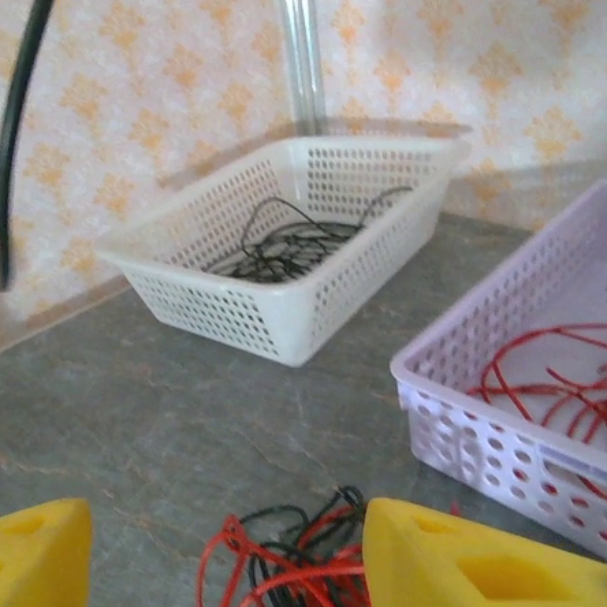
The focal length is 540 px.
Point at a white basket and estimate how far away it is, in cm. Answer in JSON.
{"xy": [249, 308], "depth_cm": 42.8}
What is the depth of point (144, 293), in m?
0.54
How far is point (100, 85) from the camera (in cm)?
65.1
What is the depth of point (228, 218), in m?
0.65
